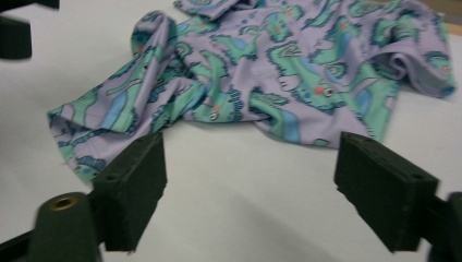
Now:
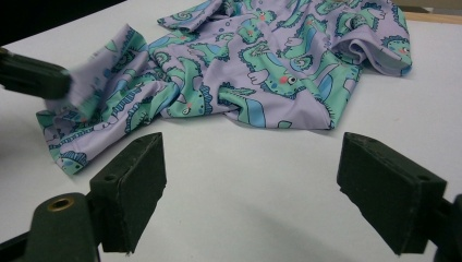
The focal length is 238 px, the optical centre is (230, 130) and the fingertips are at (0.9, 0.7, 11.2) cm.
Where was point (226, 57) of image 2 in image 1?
[253, 55]
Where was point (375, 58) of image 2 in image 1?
[416, 75]
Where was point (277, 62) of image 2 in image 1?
[311, 69]
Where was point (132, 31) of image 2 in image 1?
[160, 15]
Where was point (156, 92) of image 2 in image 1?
[179, 91]
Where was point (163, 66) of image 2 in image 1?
[185, 59]
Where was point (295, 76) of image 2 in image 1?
[333, 89]
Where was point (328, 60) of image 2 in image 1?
[366, 73]
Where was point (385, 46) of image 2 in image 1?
[427, 63]
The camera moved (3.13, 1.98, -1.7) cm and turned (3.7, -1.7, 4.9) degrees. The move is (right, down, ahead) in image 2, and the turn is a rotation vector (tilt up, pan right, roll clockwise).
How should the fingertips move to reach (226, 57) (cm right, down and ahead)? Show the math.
In image 1: (253, 55)
Lens distortion: small
Corrected for the turn = (253, 55) rotated by (-3.7, 1.7, -4.9) degrees = (254, 69)
Shift in x = 254 - 226 = 28 px
Pixels from centre = 254 - 230 = 24 px
Depth = (focal length * move right - pixels from centre * move ahead) / shift = (238 * 3.13 - 24 * (-1.7)) / 28 = (744.94 - (-40.8)) / 28 = 785.74 / 28 = 28.1 cm
Right of the camera = (x - centre x) * depth / focal length = (226 - 230) * 28.1 / 238 = -0.5 cm
Down from the camera = (y - centre y) * depth / focal length = (57 - 130) * 28.1 / 238 = -8.6 cm
From the fingertips = (right, down, depth) - fingertips = (-0.5, -8.6, 28.1) - (0.9, 0.7, 11.2) = (-1.4, -9.3, 16.9) cm
Between the fingers? no
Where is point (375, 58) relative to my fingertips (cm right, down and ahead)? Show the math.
In image 1: (416, 75)
Lens distortion: small
Corrected for the turn = (416, 75) rotated by (-3.7, 1.7, -4.9) degrees = (420, 74)
Shift in x = 420 - 375 = 45 px
Pixels from centre = 420 - 230 = 190 px
Depth = (focal length * move right - pixels from centre * move ahead) / shift = (238 * 3.13 - 190 * (-1.7)) / 45 = (744.94 - (-323)) / 45 = 1067.94 / 45 = 23.7 cm
Right of the camera ≈ 14.6 cm
Down from the camera ≈ -7.3 cm
From the fingertips = (right, down, depth) - fingertips = (14.6, -7.3, 23.7) - (0.9, 0.7, 11.2) = (13.7, -8.0, 12.5) cm
Between the fingers? no
